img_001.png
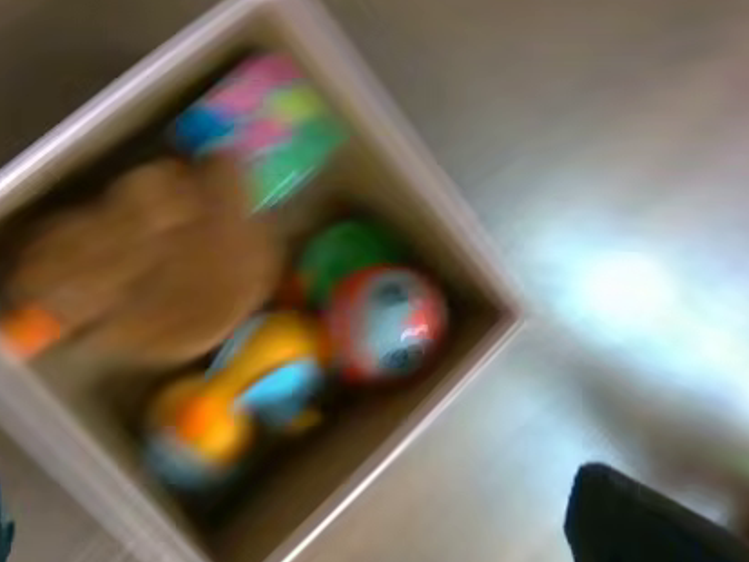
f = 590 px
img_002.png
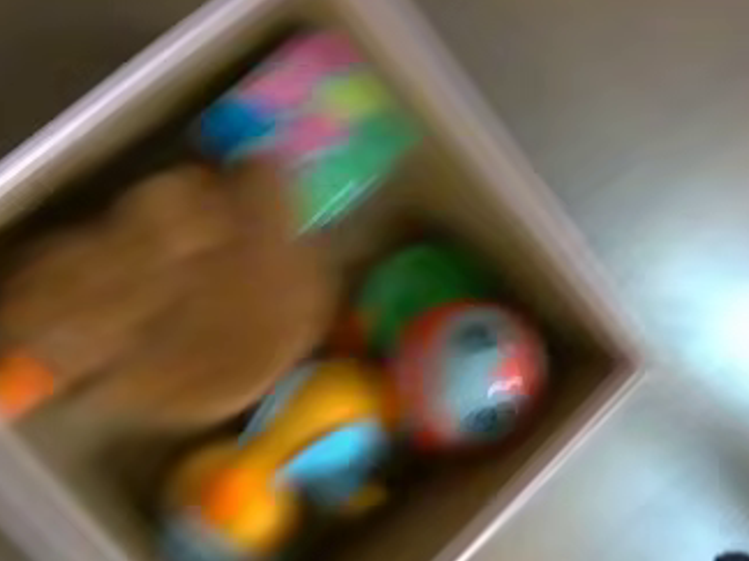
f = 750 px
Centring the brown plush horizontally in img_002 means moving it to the right.
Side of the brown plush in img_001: left.
